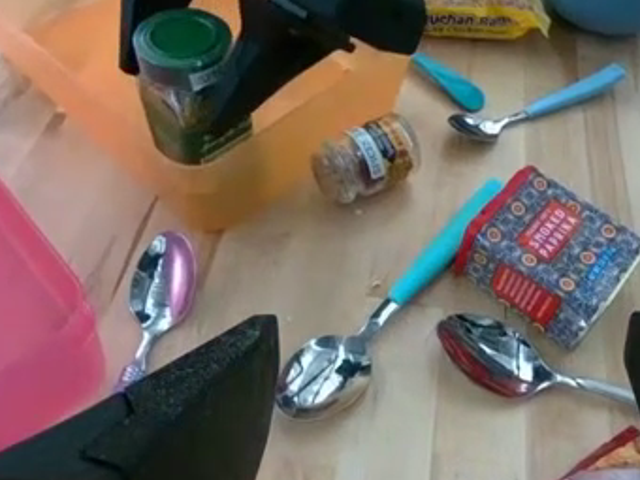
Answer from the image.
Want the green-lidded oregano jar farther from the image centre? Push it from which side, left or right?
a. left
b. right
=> b
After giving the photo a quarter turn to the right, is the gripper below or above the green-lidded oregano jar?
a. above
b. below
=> b
